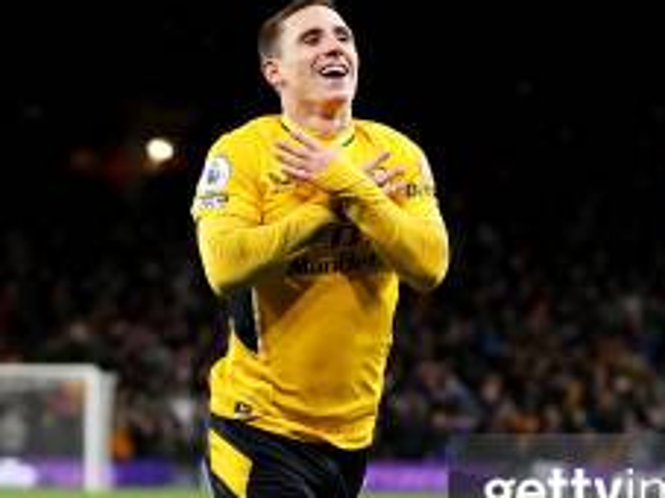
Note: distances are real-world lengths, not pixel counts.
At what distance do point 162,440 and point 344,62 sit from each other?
3265cm

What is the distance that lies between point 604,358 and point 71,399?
333 inches

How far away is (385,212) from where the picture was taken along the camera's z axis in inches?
295

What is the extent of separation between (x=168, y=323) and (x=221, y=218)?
37.4 m

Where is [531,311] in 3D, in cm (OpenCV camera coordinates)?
(310, 98, 4408)

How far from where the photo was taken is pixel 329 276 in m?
7.81

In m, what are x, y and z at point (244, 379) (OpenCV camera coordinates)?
(-0.25, 0.37, 7.92)

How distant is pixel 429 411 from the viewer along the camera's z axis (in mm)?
40793

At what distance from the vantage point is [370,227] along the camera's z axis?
7.49m

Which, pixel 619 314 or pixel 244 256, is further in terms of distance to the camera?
pixel 619 314

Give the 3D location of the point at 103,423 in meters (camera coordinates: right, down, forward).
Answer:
(-3.14, 2.40, 38.81)

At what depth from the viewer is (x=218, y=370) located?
811 centimetres

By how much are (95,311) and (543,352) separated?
755 cm

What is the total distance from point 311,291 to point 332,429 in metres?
0.40

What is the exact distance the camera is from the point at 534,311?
144 ft

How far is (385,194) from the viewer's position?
7.65m

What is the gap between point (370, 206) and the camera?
7477 millimetres

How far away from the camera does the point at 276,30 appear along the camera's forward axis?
7.86 m

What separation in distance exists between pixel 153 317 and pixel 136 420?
4827 mm

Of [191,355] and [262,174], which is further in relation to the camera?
[191,355]
